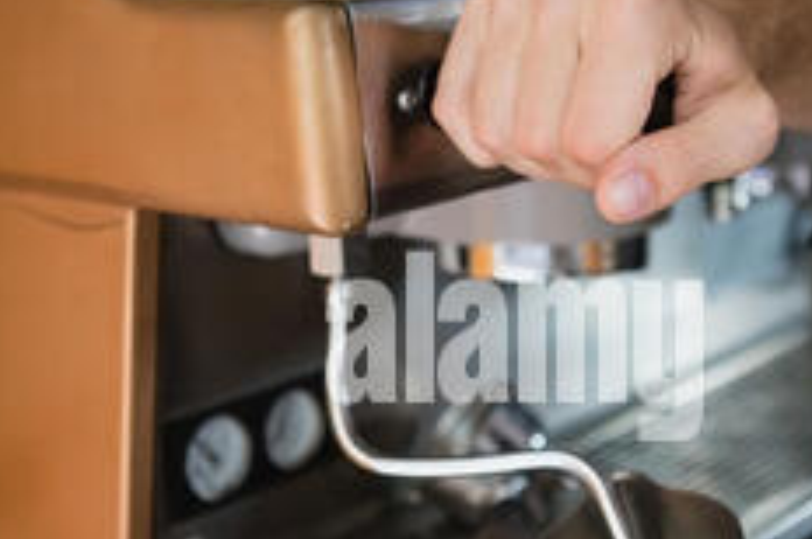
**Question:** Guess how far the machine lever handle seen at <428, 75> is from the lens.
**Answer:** The z-distance from the camera to the machine lever handle seen at <428, 75> is 91.4 cm.

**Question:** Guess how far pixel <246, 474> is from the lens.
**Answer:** The z-distance from the camera to pixel <246, 474> is 113.0 cm.

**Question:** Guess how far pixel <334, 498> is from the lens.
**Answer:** The z-distance from the camera to pixel <334, 498> is 118.9 cm.

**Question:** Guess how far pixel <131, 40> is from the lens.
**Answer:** The z-distance from the camera to pixel <131, 40> is 92.3 cm.

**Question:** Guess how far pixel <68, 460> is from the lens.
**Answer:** The z-distance from the camera to pixel <68, 460> is 106.4 cm.

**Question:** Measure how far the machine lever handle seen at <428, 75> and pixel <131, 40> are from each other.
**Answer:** Measured point to point, the machine lever handle seen at <428, 75> and pixel <131, 40> are 11.5 cm apart.

